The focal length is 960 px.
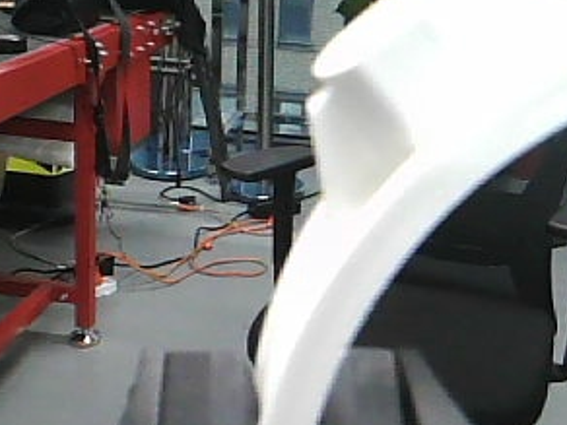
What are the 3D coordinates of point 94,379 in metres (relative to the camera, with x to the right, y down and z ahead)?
(-0.426, 0.376, 2.223)

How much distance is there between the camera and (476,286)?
1882mm

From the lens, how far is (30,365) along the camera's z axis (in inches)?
89.22

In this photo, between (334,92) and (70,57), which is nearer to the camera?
(334,92)

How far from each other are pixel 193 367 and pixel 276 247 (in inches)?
65.35

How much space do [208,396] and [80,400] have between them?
2.128m

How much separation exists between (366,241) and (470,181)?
0.033ft

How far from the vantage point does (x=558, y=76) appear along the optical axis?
0.080 m

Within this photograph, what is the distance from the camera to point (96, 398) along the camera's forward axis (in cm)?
215.4

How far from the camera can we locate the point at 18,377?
2.218m

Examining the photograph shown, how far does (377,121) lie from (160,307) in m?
2.516

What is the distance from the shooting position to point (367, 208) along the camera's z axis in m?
0.085

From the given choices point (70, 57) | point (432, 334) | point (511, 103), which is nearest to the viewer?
point (511, 103)

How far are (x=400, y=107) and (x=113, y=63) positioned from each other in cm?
225.4

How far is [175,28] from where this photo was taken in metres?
2.614

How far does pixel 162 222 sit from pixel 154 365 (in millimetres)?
3056

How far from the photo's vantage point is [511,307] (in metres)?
1.797

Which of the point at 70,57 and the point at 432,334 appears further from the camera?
the point at 70,57

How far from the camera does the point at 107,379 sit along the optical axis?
7.301ft

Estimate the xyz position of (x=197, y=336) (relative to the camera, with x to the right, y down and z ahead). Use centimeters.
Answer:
(-21.2, 30.7, 242.1)

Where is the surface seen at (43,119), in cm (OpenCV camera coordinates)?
(-54.8, -21.3, 222.2)

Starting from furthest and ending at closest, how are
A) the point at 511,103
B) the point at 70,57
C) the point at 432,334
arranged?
the point at 70,57, the point at 432,334, the point at 511,103

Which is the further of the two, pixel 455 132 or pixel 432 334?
pixel 432 334
